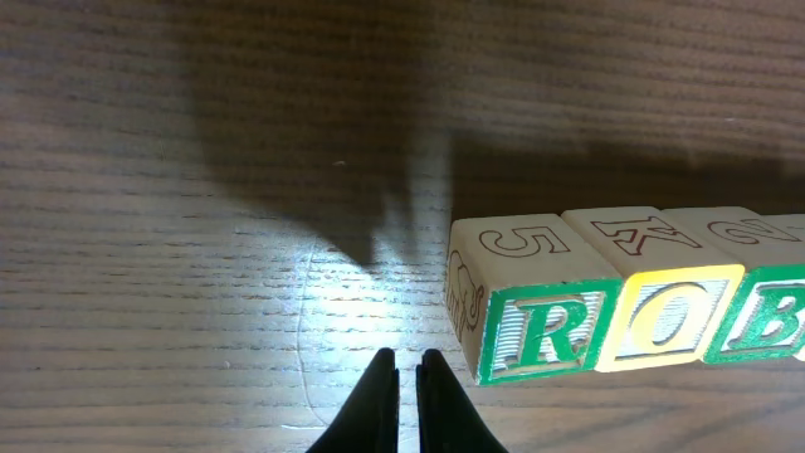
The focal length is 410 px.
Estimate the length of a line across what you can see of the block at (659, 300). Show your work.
Actual size ≈ 4.0 cm
Edges: (648, 206), (667, 363)
Size in the image = sqrt((667 - 648)^2 + (363 - 206)^2) = 158 px
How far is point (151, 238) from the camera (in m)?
0.096
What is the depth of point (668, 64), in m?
0.095
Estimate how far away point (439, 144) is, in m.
0.096
